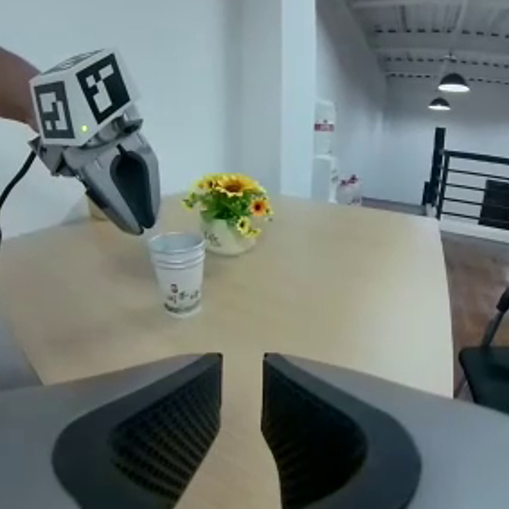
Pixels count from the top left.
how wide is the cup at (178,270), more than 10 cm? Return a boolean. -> false
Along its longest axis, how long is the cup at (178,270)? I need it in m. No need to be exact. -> 0.11 m.
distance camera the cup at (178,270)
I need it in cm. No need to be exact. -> Maybe 34 cm.
